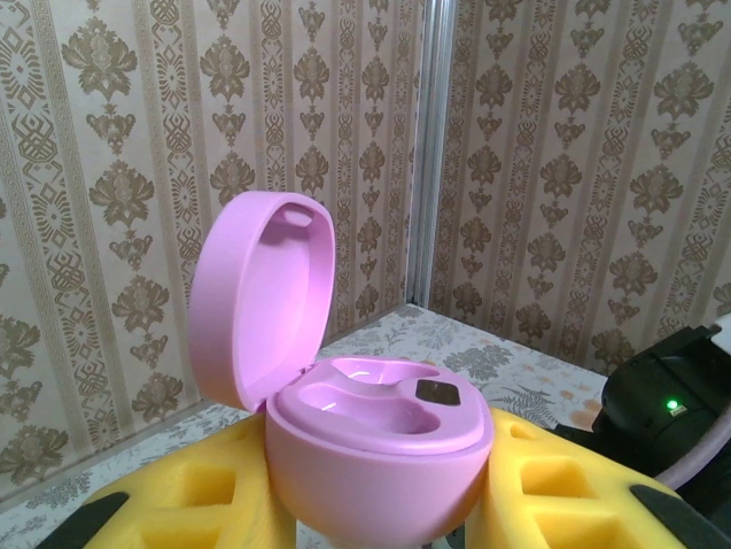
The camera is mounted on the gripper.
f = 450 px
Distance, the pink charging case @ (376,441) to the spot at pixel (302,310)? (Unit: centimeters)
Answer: 5.6
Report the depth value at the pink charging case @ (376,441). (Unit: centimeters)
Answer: 6.1
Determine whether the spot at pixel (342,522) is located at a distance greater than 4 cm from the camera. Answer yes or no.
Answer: yes
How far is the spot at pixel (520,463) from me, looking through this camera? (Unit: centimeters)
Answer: 6.7
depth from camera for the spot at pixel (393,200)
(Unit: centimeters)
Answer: 87.0
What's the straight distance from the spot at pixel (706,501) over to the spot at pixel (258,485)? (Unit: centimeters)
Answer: 21.5
